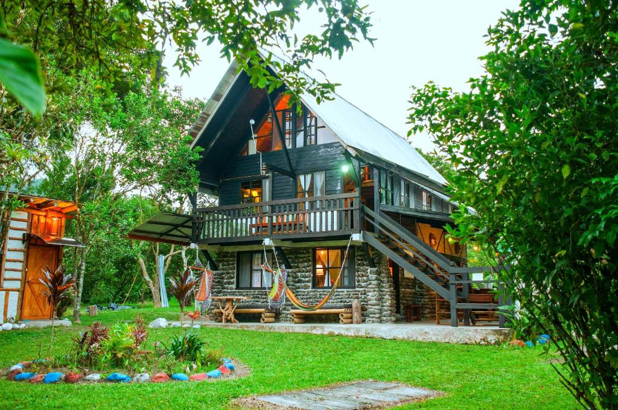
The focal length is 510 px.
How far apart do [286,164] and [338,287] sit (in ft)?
14.0

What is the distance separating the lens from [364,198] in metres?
18.1

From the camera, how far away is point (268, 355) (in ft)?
32.7

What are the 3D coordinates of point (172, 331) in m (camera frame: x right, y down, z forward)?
(-3.57, 3.32, 13.34)

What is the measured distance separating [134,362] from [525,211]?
6.51m

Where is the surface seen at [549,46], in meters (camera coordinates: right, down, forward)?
(1.89, -1.25, 4.01)

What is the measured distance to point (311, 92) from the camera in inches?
224

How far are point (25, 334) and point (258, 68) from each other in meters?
10.6

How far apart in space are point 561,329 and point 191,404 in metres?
4.02

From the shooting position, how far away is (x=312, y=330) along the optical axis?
13.3 metres

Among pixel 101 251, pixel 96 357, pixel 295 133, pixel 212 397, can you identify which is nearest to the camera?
pixel 212 397

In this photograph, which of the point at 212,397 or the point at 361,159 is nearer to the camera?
the point at 212,397

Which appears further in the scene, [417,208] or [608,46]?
[417,208]

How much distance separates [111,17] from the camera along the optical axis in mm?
6633

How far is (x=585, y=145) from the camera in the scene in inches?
133

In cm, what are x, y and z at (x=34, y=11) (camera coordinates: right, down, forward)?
(-312, -220, 578)

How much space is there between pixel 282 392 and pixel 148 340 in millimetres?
5782

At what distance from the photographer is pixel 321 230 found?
14.3 metres

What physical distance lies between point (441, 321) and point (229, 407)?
37.0 feet

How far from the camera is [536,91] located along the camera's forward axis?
3936 mm

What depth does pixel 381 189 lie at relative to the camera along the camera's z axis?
1584 centimetres

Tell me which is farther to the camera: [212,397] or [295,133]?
[295,133]

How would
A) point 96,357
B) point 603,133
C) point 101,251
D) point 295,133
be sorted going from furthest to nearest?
point 101,251, point 295,133, point 96,357, point 603,133
